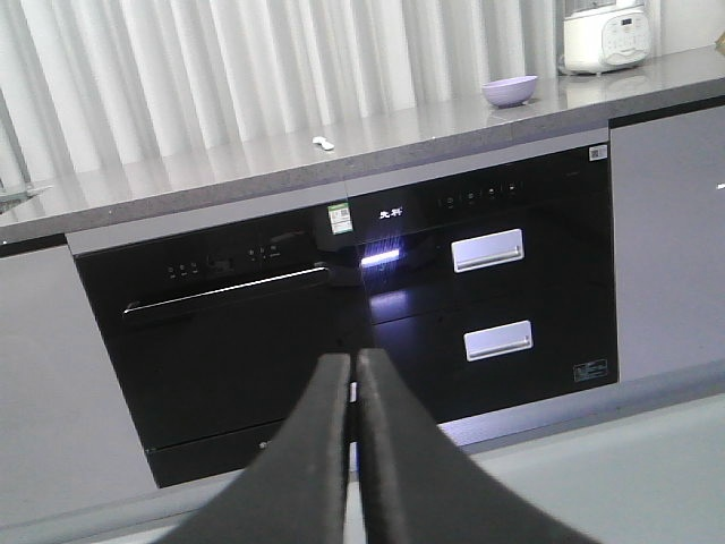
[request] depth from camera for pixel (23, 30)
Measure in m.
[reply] 1.643 metres.
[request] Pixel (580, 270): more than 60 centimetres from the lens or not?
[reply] Yes.
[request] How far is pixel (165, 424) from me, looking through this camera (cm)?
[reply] 134.2 centimetres.
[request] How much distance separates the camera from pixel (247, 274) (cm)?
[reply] 125.8 centimetres.
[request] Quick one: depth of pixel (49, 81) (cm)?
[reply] 167.4 centimetres.
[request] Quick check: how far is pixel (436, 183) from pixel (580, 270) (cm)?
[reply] 42.5 centimetres.
